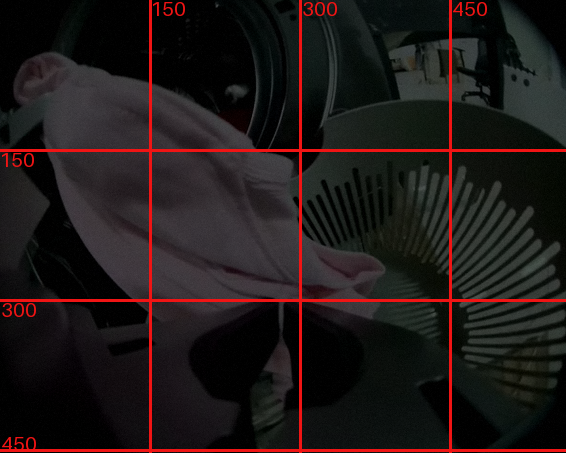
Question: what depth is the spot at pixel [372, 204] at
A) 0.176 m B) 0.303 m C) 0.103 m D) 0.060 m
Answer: A

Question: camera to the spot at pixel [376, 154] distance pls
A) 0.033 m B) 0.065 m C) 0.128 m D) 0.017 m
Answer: C

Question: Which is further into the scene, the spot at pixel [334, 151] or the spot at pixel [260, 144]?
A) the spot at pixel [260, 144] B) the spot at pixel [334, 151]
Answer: A

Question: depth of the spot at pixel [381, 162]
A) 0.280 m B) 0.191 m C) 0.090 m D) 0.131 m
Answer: D

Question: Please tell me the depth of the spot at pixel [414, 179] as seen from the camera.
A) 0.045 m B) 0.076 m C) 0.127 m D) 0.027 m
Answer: C

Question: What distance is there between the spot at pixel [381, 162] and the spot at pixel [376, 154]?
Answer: 0.011 m

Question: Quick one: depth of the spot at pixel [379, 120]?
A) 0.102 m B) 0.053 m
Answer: A

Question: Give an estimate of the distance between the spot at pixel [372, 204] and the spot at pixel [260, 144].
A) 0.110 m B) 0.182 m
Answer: B

